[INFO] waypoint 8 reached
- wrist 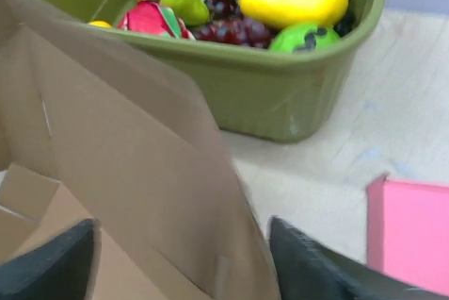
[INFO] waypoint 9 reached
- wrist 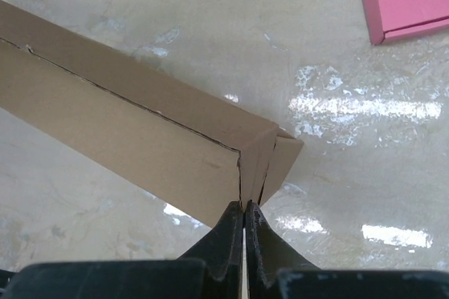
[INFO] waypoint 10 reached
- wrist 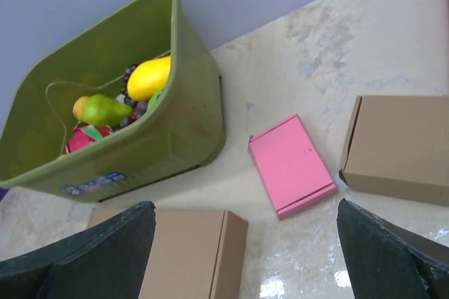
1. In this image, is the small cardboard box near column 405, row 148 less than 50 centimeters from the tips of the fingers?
Yes
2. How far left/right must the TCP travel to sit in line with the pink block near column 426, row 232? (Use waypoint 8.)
Right by 23 centimeters
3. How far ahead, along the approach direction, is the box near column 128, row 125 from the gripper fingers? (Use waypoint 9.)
5 centimeters
